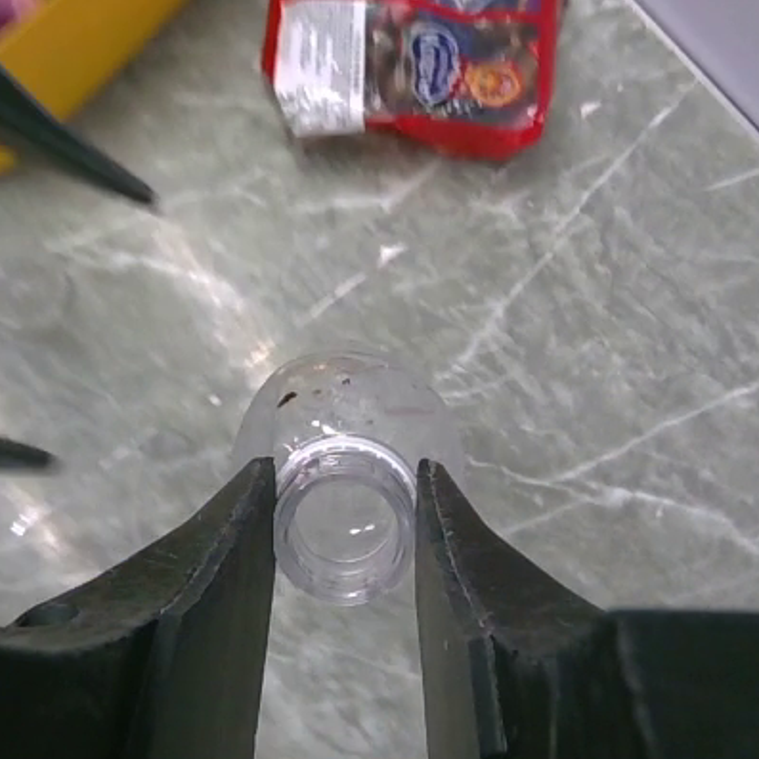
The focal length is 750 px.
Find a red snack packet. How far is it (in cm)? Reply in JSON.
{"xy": [419, 35], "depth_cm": 51.6}
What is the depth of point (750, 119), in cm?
58.2
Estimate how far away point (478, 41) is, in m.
0.517
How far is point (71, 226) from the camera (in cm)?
53.2
